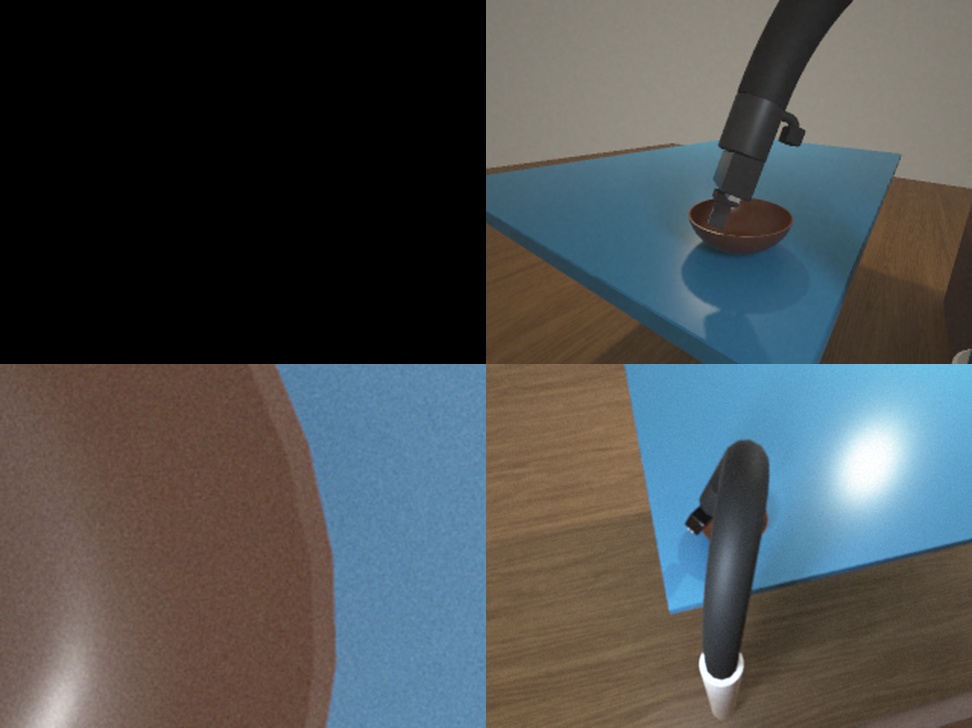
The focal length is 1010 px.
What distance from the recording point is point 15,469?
16.6 cm

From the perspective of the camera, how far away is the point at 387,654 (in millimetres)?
193

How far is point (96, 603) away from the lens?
16.9cm

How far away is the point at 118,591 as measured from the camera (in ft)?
0.55

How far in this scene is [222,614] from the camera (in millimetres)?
153

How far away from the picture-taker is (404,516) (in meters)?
0.19

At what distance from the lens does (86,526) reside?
16.6 centimetres
